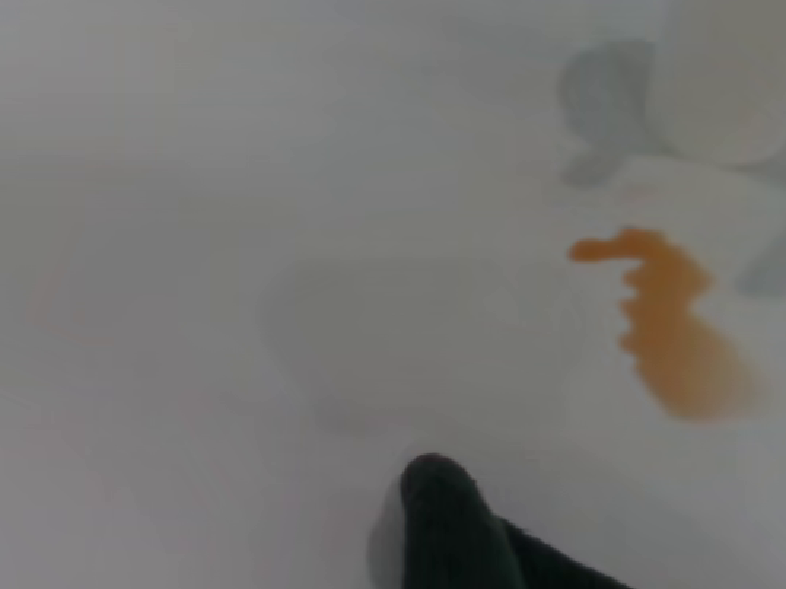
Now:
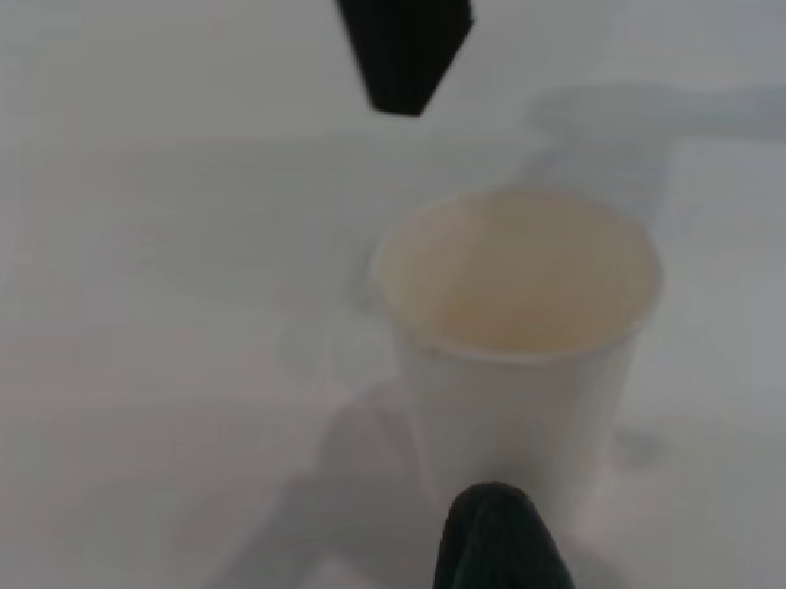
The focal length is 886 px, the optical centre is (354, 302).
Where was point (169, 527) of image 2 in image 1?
[518, 79]
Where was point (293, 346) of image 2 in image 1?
out of view
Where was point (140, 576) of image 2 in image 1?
[496, 102]
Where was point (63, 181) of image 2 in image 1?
out of view
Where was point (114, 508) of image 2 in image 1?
[477, 58]
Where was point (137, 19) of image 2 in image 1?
out of view
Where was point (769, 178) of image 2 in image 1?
out of view
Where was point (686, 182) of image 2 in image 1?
out of view
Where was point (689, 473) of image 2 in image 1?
out of view
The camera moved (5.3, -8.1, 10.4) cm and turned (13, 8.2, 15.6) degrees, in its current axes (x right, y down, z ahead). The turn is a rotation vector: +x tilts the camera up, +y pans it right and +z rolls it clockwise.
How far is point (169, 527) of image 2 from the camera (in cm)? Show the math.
Match in image 1: (518, 79)
Lens distortion: small
Corrected for the turn = (518, 79) rotated by (-13, -8.2, -15.6) degrees = (351, 267)
Parallax in y = 267 - 527 = -260 px
Pixels from centre = 267 - 302 = -35 px
Depth = (focal length · move down - pixels from centre · move ahead) / parallax = (886 · (-8.1) - (-35) · 10.4) / (-260) = (-7176.6 - (-364)) / (-260) = -6812.6 / (-260) = 26.2 cm
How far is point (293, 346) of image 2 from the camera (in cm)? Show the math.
Match in image 1: out of view, so can't triangulate
Estimated depth ≈ 32.5 cm
